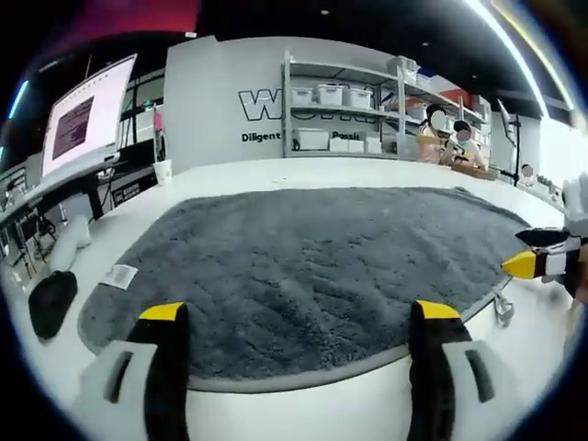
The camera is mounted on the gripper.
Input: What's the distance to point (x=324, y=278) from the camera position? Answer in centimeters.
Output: 14.2
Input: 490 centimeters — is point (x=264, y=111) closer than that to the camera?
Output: yes
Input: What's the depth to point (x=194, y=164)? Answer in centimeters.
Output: 241.7
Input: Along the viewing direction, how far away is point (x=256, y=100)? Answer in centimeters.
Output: 227.4
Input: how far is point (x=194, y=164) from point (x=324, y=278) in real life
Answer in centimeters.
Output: 285.3
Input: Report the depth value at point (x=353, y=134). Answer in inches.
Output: 105.6
